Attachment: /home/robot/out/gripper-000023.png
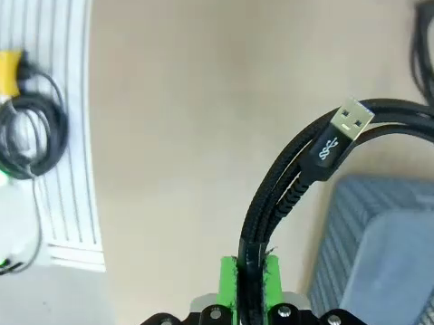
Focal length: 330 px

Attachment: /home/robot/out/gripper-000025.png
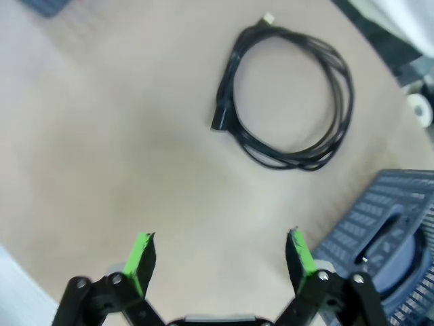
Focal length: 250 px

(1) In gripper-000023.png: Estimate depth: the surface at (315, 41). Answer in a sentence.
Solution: The distance from the camera to the surface at (315, 41) is 31.1 cm.
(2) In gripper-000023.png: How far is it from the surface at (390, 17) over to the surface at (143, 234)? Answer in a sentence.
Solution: The actual distance between the surface at (390, 17) and the surface at (143, 234) is close to 38.3 cm.
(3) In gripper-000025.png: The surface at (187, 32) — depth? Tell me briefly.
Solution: The surface at (187, 32) is at a depth of 25.8 cm.
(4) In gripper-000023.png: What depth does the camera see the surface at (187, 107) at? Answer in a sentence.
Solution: The camera is separated from the surface at (187, 107) by 34.2 cm.
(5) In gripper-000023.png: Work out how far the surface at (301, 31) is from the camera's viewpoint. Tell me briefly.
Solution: The surface at (301, 31) sits 30.8 cm from the camera.
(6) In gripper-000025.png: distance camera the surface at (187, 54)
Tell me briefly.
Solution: The depth at the surface at (187, 54) is 26.1 cm.
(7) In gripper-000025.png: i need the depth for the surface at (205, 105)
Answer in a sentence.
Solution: The surface at (205, 105) appears at a camera distance of 26.8 cm.
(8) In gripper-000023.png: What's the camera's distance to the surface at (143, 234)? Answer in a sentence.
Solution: The distance between the lens and the surface at (143, 234) is 39.2 cm.
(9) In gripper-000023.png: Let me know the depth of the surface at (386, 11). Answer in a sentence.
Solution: The distance from the camera to the surface at (386, 11) is 29.3 cm.
